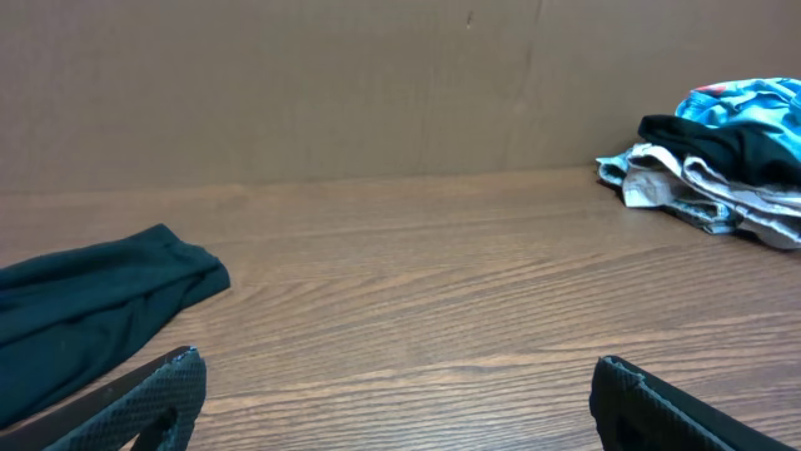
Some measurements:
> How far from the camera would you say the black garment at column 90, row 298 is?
About 0.324 m
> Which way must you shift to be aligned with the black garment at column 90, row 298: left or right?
Left
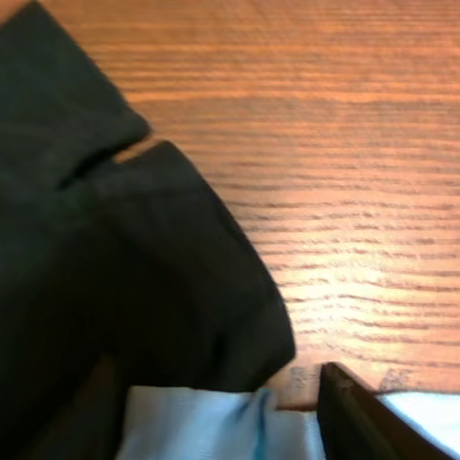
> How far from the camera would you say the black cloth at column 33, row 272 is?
About 0.121 m
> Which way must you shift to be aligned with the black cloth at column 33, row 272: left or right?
Left
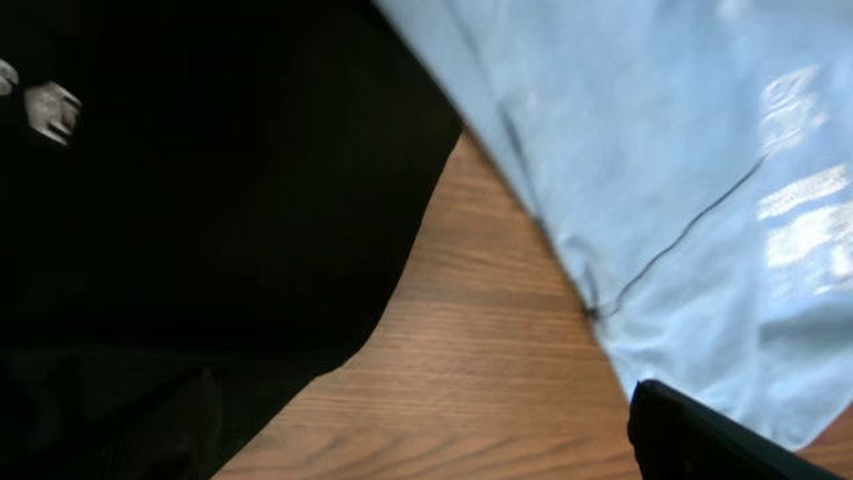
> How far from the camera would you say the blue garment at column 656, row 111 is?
About 0.184 m
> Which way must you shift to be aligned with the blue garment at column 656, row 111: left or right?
Right
